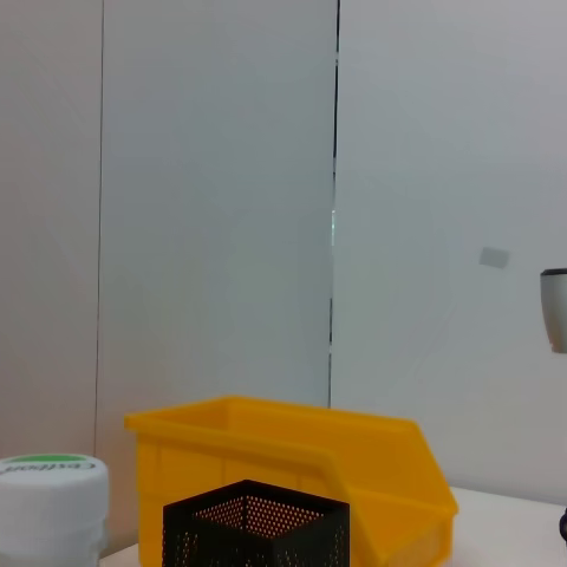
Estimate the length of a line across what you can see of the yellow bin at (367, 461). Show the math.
Real size ≈ 23.5 cm
Opposite edges: (137, 481), (445, 481)
Size in pixels = 445 - 137 = 308 px
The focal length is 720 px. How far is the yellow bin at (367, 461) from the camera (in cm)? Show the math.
Distance from the camera = focal length * real size / size in pixels = 720 * 23.5 / 308 = 54.9 cm
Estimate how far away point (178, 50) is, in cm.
67.3
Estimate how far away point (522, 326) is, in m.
0.798
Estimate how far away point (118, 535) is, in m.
0.622
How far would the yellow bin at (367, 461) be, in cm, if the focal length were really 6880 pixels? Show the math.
Distance from the camera = focal length * real size / size in pixels = 6880 * 23.5 / 308 = 524.9 cm
